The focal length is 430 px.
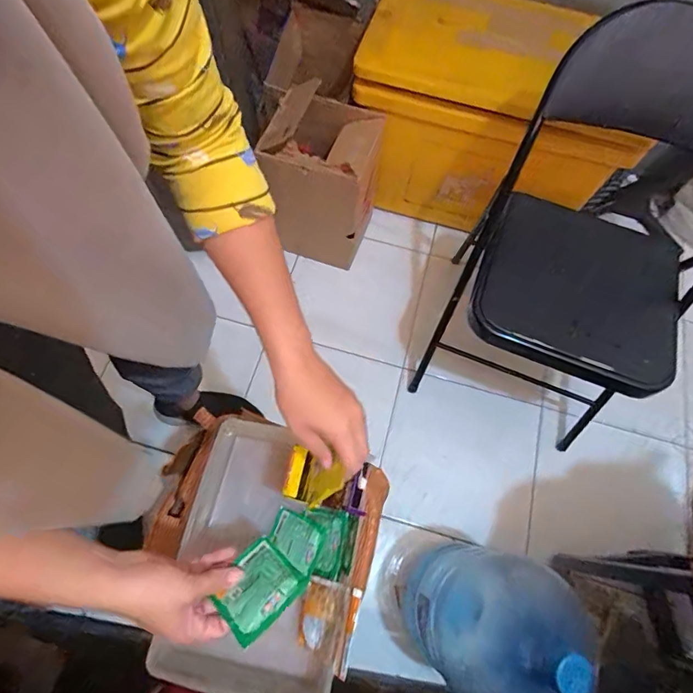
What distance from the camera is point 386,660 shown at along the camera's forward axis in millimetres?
973

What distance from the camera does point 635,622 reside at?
102.2 centimetres

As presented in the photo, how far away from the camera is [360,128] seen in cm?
108.4

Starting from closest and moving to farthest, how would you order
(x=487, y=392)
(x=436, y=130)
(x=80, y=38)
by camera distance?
(x=80, y=38)
(x=436, y=130)
(x=487, y=392)

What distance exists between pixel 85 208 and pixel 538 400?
3.886 feet

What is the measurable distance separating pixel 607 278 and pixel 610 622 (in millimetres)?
804

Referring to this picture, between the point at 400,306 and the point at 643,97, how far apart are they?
0.83m

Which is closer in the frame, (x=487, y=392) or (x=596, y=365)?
(x=596, y=365)

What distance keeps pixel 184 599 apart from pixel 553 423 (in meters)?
1.10

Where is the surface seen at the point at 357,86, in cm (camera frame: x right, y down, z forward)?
(2.6, -62.8, 104.6)

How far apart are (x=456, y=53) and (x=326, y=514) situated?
4.147 ft

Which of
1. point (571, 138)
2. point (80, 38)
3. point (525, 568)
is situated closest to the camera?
point (80, 38)

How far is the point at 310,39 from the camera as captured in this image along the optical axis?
131.9 cm

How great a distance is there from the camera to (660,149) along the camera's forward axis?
50.83 inches

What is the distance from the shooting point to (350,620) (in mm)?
446

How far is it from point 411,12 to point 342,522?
1334mm

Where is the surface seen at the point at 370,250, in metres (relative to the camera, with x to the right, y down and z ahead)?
(0.080, -0.319, 1.441)

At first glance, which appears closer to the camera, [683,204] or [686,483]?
[686,483]

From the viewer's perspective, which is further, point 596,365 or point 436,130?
point 436,130

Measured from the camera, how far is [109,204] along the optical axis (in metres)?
0.26

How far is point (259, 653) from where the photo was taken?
0.51 meters

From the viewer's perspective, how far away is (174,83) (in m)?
0.28

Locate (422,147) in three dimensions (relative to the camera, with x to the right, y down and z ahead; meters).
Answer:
(0.204, -0.537, 1.171)
